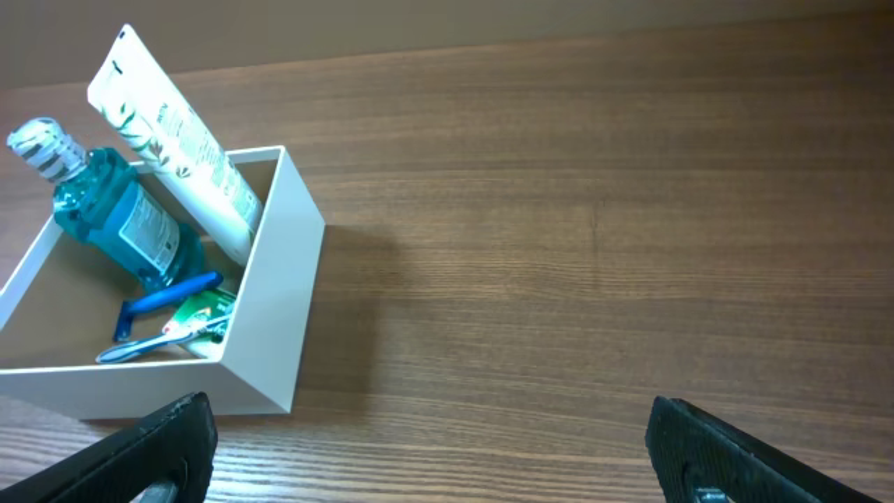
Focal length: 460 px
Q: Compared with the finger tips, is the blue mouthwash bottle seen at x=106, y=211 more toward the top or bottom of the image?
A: top
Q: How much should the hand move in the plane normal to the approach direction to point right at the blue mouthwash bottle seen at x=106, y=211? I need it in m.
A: left by 0.247 meters, then down by 0.039 meters
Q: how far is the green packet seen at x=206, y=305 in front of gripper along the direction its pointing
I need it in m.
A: 0.248 meters
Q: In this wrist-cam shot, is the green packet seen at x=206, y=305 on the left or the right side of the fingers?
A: left
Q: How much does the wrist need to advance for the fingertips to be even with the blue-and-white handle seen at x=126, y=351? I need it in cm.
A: 22.8 centimeters
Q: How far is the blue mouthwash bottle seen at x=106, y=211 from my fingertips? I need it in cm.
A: 34.4 centimeters
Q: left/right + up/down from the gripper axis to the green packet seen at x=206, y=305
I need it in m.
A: left by 0.198 meters, then down by 0.126 meters
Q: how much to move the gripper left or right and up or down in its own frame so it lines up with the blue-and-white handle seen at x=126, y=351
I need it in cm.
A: left by 26.2 centimeters, then down by 15.8 centimeters
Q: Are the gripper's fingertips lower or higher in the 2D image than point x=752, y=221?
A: lower
